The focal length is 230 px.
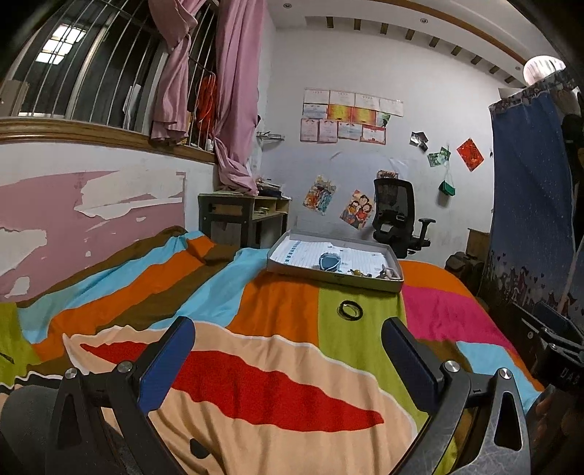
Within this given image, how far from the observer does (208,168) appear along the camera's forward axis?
1.410 meters

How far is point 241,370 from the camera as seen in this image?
305 mm

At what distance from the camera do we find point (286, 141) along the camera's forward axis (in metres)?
2.290

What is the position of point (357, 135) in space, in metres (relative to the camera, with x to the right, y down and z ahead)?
(0.742, -1.284, 2.112)

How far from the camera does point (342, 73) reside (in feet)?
6.383

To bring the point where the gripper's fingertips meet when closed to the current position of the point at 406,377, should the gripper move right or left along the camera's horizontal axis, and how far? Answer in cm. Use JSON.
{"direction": "right", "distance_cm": 5.0}

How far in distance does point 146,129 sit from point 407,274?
1225 millimetres

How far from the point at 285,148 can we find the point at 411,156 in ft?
4.618

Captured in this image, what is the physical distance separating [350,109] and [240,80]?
1330 mm

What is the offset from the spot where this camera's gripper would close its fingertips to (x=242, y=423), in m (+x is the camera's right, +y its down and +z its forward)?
(-0.057, 0.171, 0.082)

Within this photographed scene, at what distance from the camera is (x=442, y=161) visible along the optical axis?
1933mm

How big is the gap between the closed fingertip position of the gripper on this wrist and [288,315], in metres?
0.321

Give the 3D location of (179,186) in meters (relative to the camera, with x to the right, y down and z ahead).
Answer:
(-0.625, -0.390, 1.139)

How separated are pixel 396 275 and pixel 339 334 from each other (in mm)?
227

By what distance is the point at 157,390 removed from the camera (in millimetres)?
64

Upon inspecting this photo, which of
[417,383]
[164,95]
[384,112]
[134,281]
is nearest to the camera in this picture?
[417,383]

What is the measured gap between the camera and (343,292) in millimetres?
506

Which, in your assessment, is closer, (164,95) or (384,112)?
(164,95)

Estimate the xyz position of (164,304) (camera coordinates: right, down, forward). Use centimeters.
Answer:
(-35.1, 14.1, 55.5)

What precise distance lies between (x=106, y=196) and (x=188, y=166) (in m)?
0.609

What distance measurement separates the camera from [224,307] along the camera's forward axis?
0.504m

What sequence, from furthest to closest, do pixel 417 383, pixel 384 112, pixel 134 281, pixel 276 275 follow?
pixel 384 112, pixel 134 281, pixel 276 275, pixel 417 383

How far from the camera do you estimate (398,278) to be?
1.635ft

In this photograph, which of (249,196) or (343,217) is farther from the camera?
(343,217)

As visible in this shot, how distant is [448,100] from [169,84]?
2.895 m

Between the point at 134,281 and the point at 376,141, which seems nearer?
the point at 134,281

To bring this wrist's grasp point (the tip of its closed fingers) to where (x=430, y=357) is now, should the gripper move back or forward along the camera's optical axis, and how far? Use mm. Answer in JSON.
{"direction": "back", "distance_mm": 62}
